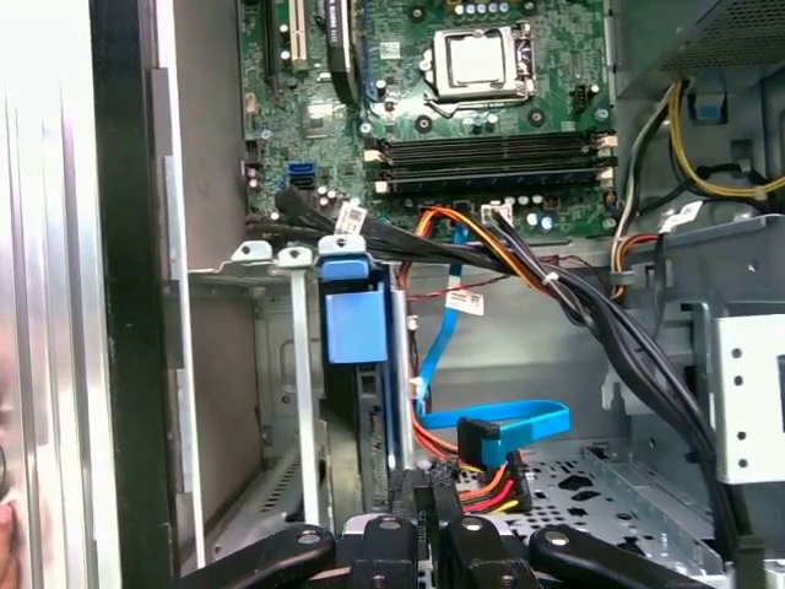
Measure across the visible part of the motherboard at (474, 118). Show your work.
Real size ≈ 24.2 cm
Edges: (244, 118), (611, 118)
Apparent size = 611 − 244 = 367 px
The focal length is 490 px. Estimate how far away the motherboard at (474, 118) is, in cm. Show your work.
Distance from the camera = focal length × real size / apparent size = 490 × 24.2 / 367 = 32.3 cm
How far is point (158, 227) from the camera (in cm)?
16.8
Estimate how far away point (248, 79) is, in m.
0.322
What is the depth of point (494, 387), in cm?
33.8
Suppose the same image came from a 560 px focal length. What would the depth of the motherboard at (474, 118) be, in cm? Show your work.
Distance from the camera = focal length × real size / apparent size = 560 × 24.2 / 367 = 36.9 cm
